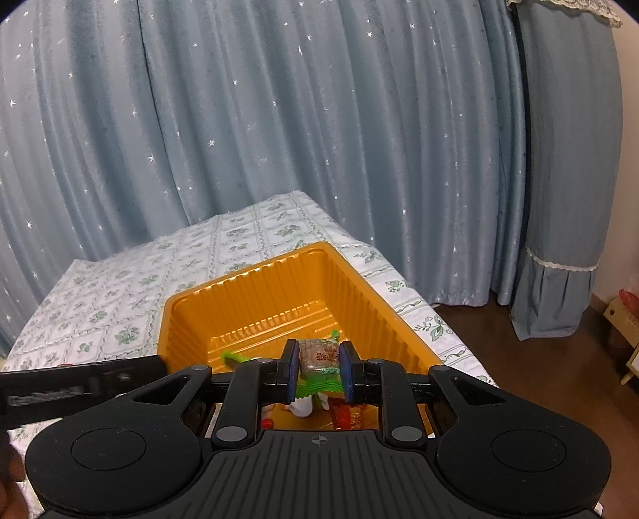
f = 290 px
### Give the pixel coordinates of the tray.
(368,288)

### Find the green-wrapped brown snack and give the pixel.
(319,357)

### Any idea how far the floor seen at (538,359) is from the point at (169,484)? Reply in plain English.
The floor seen at (538,359) and the point at (169,484) are 54.1 in apart.

